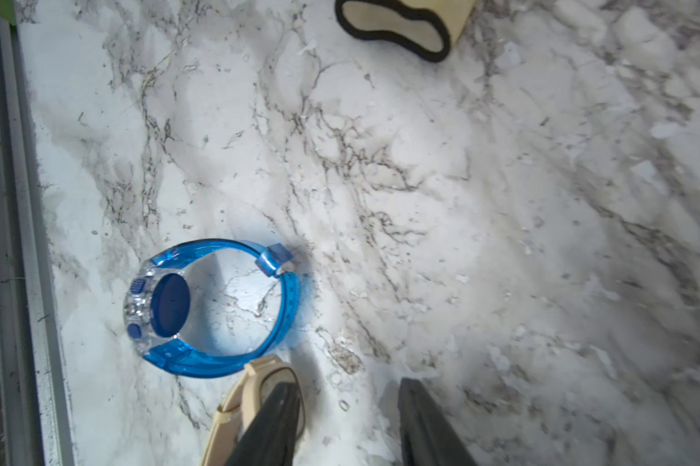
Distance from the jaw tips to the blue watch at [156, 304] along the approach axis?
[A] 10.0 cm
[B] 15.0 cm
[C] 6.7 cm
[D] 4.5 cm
[D]

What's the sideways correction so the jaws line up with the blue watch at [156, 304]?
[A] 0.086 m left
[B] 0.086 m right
[A]

